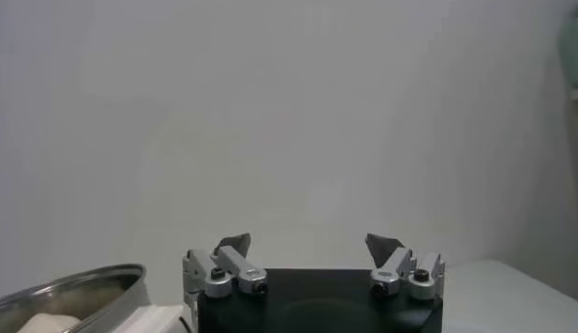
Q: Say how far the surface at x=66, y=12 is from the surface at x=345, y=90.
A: Roughly 591mm.
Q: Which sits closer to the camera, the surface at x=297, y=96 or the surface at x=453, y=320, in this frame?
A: The surface at x=453, y=320.
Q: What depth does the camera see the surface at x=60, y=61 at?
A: Roughly 632mm.
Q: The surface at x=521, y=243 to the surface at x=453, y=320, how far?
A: Roughly 277mm.
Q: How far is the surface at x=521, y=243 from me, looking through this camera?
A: Roughly 605mm.
